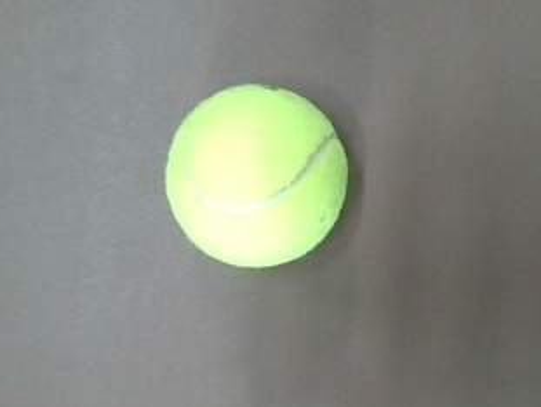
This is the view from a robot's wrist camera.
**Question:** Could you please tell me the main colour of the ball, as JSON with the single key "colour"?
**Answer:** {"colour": "yellow-green"}

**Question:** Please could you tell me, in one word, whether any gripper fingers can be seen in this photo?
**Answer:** No

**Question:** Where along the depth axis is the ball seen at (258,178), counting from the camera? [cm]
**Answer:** Roughly 22 centimetres.

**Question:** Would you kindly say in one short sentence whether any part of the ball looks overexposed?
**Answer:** Yes, the upper left part of the ball looks very bright and washed out.

